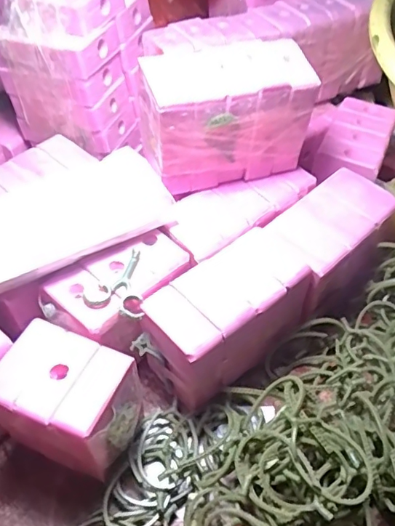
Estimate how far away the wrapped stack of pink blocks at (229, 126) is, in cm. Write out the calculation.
Endpoints: (138, 93), (318, 93)
Real size ~ 10.9 cm
Apparent size = 318 - 138 = 180 px
Focal length ~ 500 px
Distance = focal length * real size / apparent size = 500 * 10.9 / 180 = 30.3 cm
